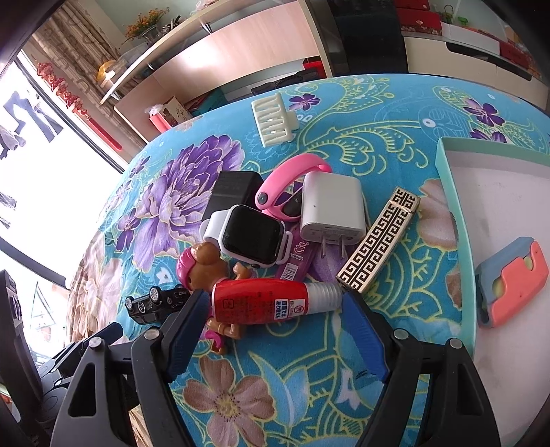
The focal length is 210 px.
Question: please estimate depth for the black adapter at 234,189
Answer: 168 millimetres

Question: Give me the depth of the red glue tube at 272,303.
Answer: 108 millimetres

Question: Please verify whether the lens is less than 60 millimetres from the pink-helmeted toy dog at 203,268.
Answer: no

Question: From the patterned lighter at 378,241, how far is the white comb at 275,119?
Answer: 144 millimetres

